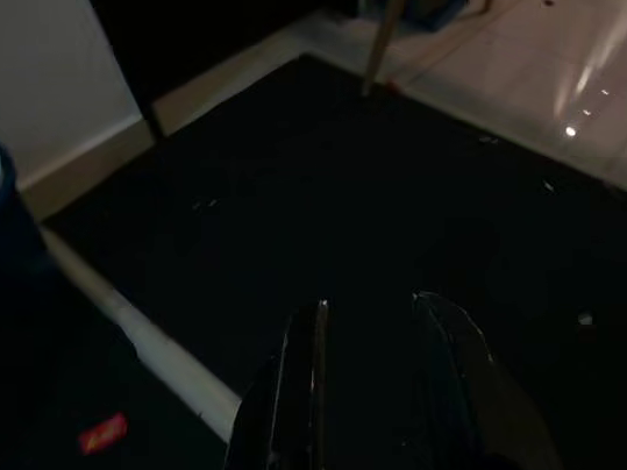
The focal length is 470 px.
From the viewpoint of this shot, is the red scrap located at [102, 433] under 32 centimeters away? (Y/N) N
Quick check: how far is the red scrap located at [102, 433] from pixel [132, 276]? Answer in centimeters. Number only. 30.2
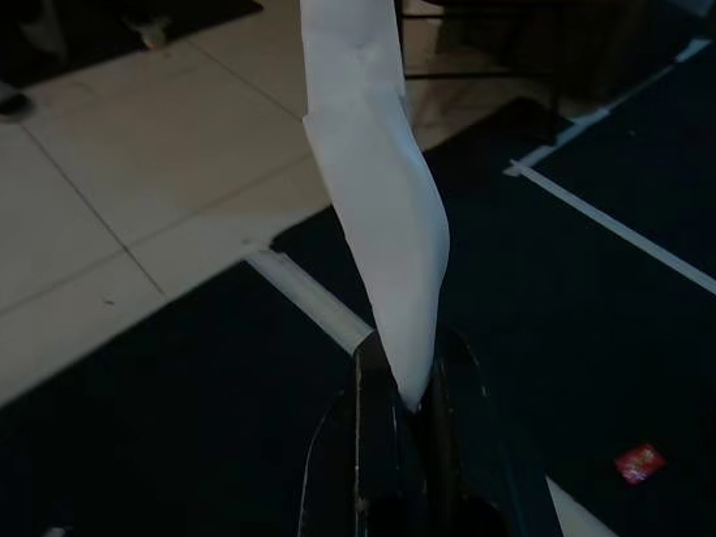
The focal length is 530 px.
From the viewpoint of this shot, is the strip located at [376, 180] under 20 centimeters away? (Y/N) Y
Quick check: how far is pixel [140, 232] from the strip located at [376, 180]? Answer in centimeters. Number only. 111.2
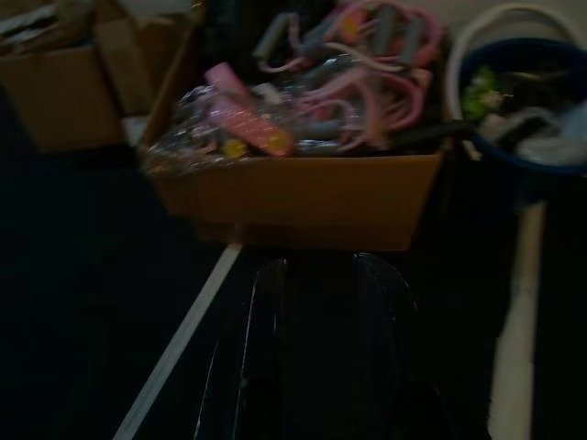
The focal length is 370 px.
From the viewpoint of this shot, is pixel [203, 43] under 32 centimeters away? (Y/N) N
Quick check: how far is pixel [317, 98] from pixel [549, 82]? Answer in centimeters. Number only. 41.8
